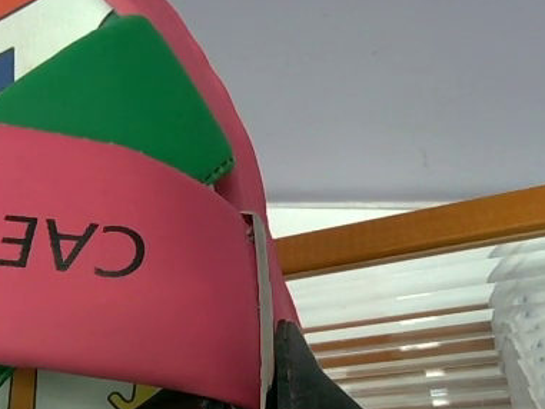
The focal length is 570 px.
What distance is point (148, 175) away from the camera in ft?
0.336

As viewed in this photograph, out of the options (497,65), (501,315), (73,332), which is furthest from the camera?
(497,65)

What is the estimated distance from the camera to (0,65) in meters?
0.132

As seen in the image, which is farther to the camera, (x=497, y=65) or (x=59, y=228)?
(x=497, y=65)

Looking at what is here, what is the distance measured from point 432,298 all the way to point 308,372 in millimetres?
155

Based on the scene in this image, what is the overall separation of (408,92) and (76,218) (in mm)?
378

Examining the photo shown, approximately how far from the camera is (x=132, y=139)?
0.116m

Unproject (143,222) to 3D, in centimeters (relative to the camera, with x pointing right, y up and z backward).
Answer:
(-2.2, -0.3, -9.9)

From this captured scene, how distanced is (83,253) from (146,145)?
0.100ft

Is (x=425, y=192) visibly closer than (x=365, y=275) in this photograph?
No

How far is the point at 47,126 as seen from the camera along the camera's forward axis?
0.113 metres

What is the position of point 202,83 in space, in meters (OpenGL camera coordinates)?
(-0.016, 0.028, -0.136)

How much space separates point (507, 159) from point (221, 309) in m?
0.419

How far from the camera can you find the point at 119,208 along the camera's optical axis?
9.8cm

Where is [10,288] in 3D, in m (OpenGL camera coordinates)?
(-0.042, -0.014, -0.091)

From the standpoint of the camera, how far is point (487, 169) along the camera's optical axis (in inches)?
18.88

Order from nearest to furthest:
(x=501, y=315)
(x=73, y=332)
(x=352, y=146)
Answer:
(x=73, y=332), (x=501, y=315), (x=352, y=146)

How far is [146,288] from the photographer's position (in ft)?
0.313

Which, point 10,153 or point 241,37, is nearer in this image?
point 10,153

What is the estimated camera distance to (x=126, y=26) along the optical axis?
125 millimetres

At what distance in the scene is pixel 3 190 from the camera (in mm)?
96

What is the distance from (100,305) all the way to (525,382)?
0.691 feet

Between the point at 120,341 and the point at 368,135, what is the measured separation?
418mm
